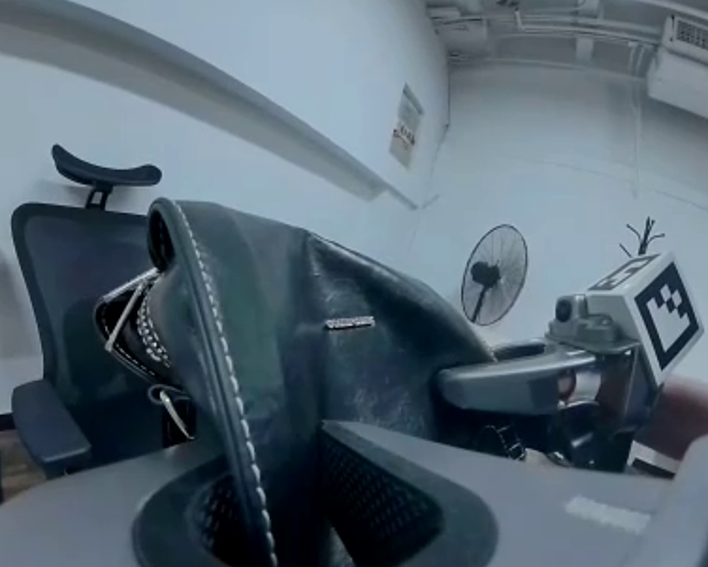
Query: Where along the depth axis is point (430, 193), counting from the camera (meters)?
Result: Roughly 2.535 meters from the viewpoint.
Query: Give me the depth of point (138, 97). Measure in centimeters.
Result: Looks like 68.7 centimeters.
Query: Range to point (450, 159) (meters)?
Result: Maybe 2.444 meters.
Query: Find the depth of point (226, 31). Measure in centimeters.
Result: Looks like 74.1 centimeters.
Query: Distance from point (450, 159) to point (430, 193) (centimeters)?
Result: approx 35.8 centimeters
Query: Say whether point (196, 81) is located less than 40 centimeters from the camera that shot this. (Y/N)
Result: N
